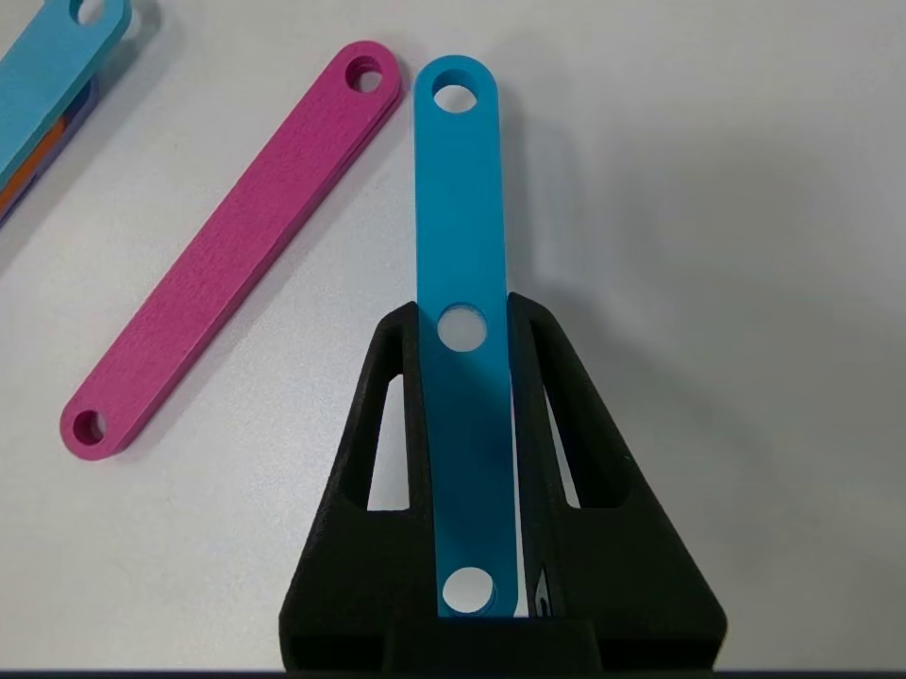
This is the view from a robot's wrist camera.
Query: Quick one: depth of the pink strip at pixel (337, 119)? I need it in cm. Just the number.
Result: 14.8
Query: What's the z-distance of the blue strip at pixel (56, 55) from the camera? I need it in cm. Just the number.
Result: 15.3
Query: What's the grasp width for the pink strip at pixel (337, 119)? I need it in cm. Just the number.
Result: 1.9
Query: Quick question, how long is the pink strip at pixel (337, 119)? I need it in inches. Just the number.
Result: 5.0
